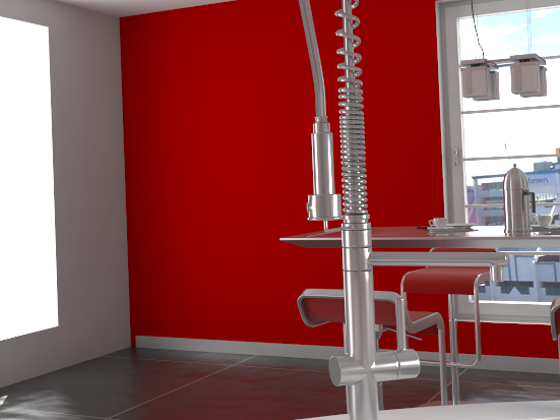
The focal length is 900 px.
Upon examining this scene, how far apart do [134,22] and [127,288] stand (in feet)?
6.84

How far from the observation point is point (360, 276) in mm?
1266

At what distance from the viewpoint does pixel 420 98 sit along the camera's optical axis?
6056 mm

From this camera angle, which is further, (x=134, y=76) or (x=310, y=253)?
(x=134, y=76)

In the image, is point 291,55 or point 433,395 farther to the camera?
point 291,55

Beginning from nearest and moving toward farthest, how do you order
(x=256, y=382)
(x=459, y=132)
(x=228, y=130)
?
(x=256, y=382), (x=459, y=132), (x=228, y=130)

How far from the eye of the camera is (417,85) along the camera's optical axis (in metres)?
6.06

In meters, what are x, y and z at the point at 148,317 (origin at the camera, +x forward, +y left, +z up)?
(6.99, 1.02, -0.84)

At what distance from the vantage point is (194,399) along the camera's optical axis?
5298mm

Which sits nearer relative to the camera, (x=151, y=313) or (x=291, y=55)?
(x=291, y=55)

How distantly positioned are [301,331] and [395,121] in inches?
63.8

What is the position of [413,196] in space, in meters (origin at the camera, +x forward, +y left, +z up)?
(6.11, -0.88, 0.09)

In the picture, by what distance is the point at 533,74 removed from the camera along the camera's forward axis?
375 cm

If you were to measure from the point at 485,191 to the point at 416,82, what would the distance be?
2.77ft

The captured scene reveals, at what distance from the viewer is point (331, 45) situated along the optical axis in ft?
20.6

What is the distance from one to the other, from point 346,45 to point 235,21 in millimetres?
5453

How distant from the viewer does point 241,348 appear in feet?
21.8

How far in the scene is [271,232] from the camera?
6541mm

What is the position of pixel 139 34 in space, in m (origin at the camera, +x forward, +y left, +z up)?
(6.93, 1.09, 1.37)

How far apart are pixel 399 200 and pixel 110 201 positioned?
222cm

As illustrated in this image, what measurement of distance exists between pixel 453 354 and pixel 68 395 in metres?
2.30

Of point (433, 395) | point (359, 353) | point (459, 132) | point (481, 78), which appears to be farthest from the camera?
point (459, 132)

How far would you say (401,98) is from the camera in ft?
20.0
